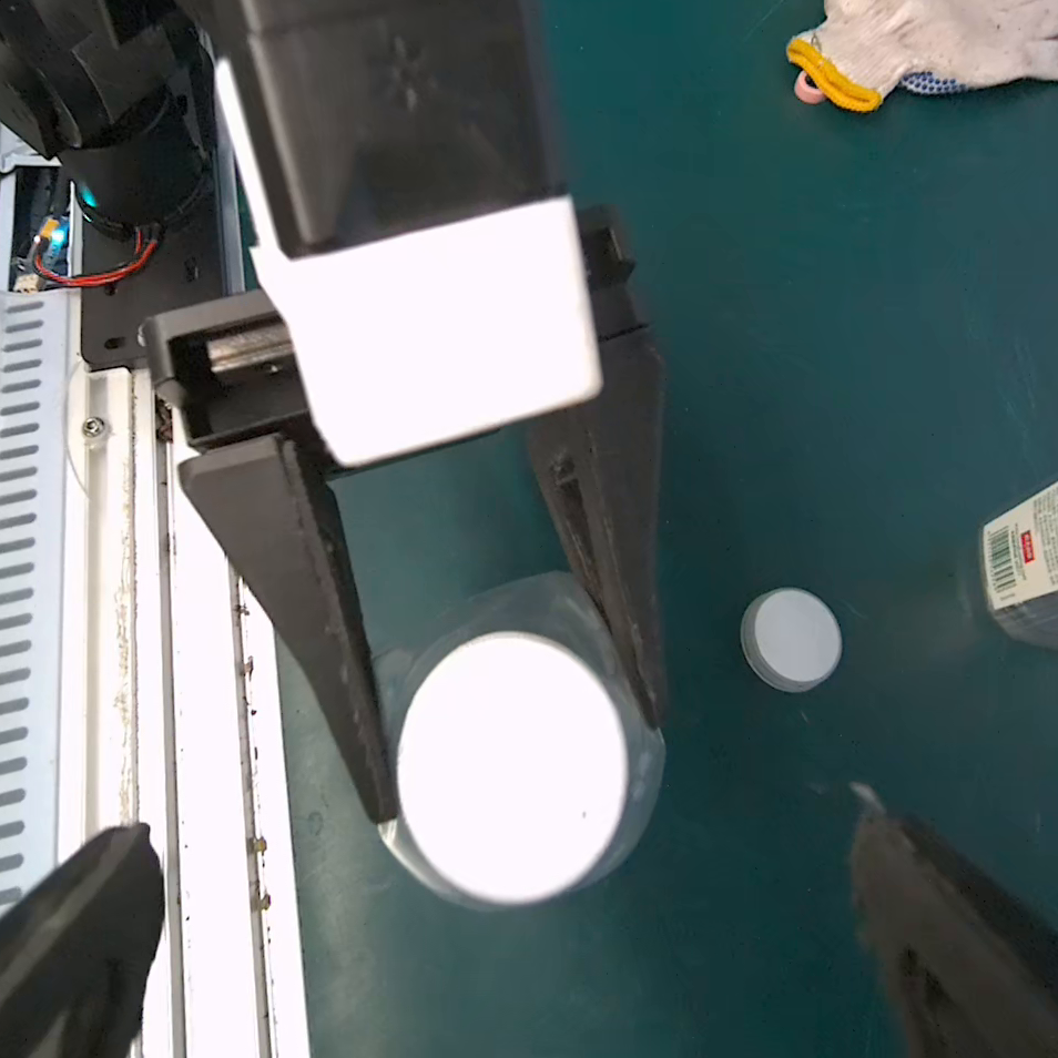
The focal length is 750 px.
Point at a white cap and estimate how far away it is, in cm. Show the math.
Position in the image: (514, 749)
Endpoints: (397, 768), (628, 768)
Size in the image = 628 - 397 = 231 px
Actual size: about 3.7 cm
Depth = focal length * actual size / size in the image = 750 * 3.7 / 231 = 12.0 cm
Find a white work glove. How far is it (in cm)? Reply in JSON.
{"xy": [965, 13], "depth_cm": 47.3}
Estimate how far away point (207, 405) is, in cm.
15.4
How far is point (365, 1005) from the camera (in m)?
0.277
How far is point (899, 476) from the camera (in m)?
0.371
